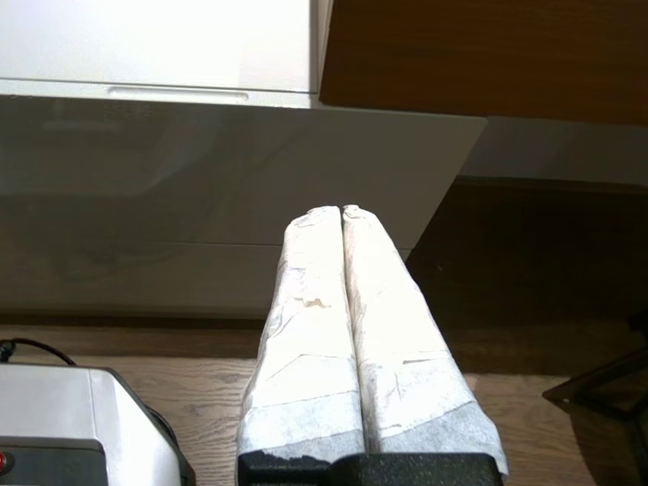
Measured from the camera, the spot at pixel (386, 202) sits behind the spot at pixel (559, 64) by 6.3 inches.
Seen from the camera, the spot at pixel (91, 473) lies at a depth of 22.1 inches.
Looking through the camera, the spot at pixel (348, 178) is about 20.6 inches away.
Of the spot at pixel (185, 258) and the spot at pixel (638, 9), the more remote from the camera is the spot at pixel (185, 258).
